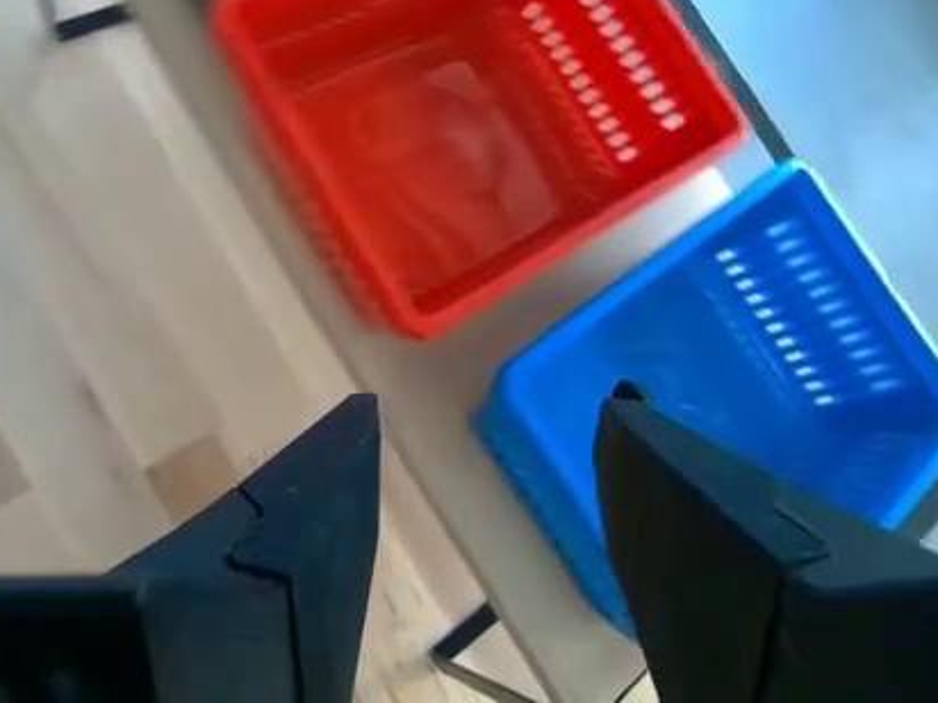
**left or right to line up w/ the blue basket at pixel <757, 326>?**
Right.

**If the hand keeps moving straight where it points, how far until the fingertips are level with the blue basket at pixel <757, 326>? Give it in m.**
0.184 m.

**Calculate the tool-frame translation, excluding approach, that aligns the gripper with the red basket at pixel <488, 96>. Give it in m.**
0.015 m to the right / 0.026 m up.

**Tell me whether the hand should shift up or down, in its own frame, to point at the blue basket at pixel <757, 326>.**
Down.

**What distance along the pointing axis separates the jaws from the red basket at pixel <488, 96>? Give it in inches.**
8.4 in.

